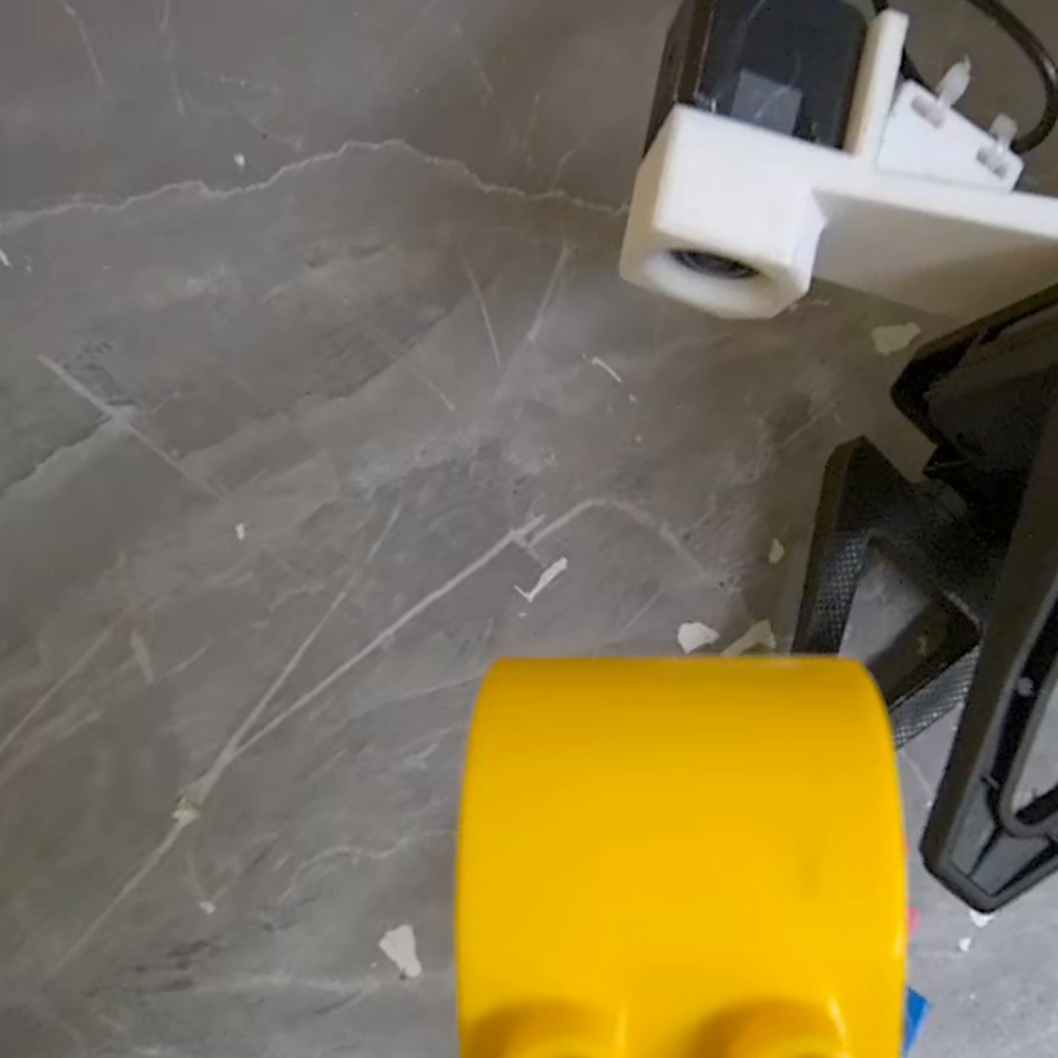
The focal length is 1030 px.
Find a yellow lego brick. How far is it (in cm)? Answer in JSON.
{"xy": [682, 797], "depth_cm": 7.6}
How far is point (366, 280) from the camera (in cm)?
25.8
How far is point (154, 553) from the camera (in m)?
0.23
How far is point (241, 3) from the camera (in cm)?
27.0
